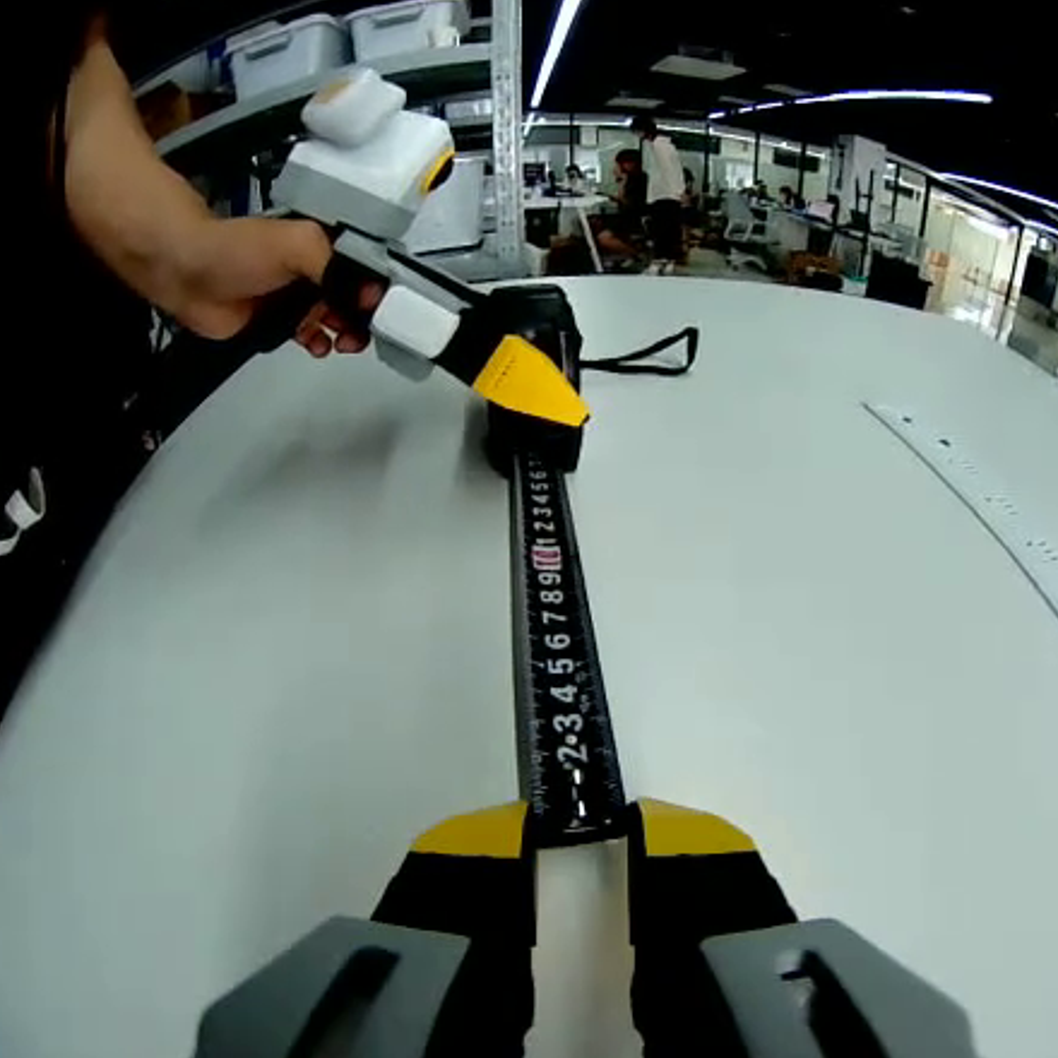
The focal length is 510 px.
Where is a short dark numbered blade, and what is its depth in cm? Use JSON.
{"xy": [575, 799], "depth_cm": 11.6}
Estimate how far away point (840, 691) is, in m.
0.155
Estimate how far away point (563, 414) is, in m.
0.213
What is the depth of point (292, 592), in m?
0.189
